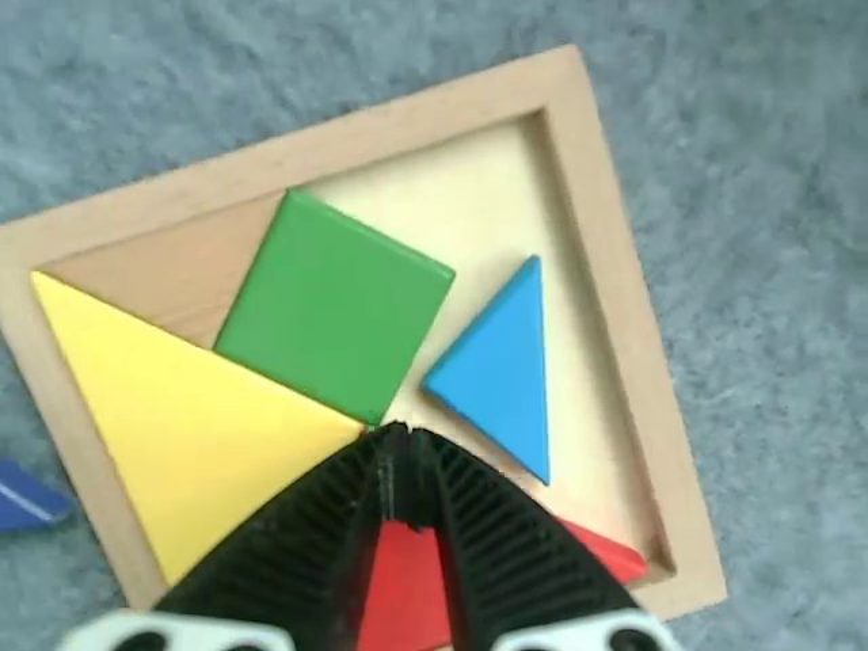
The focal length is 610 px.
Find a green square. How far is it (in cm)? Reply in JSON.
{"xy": [335, 305], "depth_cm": 11.7}
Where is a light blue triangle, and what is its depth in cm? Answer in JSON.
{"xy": [490, 376], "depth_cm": 12.1}
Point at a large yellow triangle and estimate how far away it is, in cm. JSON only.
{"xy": [204, 434], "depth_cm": 12.0}
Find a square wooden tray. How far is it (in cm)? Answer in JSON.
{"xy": [483, 170], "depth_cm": 12.0}
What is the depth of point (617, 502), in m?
0.134
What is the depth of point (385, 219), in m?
0.120
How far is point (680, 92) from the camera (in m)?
0.124
